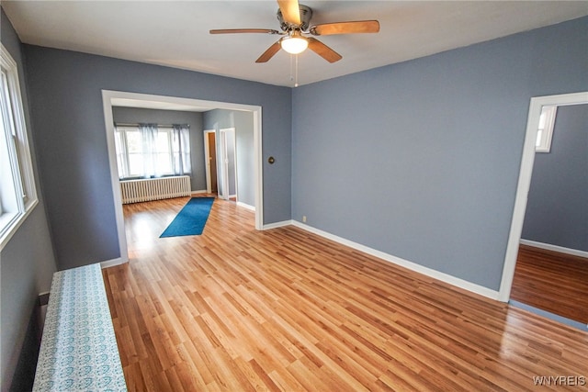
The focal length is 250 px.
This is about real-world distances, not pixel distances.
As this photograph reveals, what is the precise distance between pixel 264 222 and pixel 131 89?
2.91 meters

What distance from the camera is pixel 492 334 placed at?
7.19 ft

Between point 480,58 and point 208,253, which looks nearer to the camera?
point 480,58

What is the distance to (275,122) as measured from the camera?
15.4 feet

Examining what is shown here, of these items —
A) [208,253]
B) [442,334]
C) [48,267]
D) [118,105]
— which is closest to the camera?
[442,334]

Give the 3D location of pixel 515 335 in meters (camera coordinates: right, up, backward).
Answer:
(1.92, -1.21, -2.18)

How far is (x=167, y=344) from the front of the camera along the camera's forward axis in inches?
80.7

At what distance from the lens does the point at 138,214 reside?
5.95m

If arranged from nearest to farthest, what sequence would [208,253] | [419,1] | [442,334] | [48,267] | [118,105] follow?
[419,1]
[442,334]
[48,267]
[208,253]
[118,105]

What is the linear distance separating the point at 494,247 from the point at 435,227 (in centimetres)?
59

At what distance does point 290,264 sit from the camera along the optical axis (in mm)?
3469

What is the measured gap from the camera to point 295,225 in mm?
5156

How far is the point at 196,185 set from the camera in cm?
838

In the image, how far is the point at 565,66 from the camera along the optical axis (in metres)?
2.15

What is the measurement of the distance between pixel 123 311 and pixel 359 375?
2.21 m

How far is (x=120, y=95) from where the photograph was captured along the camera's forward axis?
3197 millimetres

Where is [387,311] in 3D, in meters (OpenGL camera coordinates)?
(0.92, -1.14, -2.48)

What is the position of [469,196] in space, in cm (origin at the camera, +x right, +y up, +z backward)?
(193, 0, -277)

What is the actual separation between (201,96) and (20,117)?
2.01m

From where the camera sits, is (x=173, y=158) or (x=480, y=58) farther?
(x=173, y=158)

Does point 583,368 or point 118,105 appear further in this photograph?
point 118,105

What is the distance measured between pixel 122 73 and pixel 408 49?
11.2ft

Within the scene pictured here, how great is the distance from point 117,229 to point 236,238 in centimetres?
175
